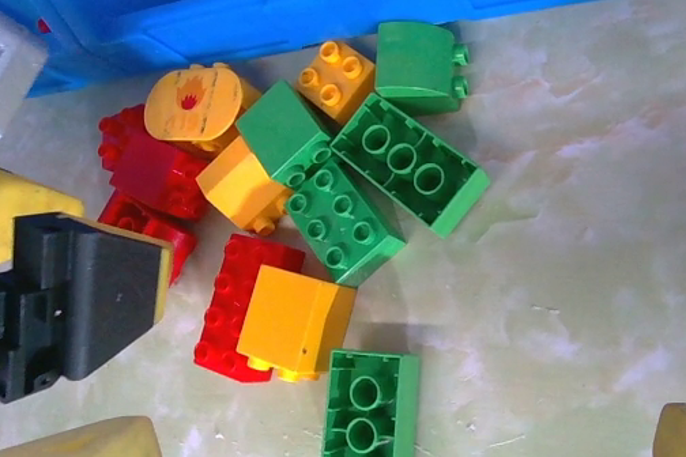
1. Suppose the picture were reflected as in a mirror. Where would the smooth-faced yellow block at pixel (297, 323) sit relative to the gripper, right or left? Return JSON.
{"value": "right"}
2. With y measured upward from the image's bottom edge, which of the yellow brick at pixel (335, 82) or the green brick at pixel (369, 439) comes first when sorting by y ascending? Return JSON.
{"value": "the green brick"}
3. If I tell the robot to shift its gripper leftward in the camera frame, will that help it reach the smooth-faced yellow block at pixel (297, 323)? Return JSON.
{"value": "yes"}
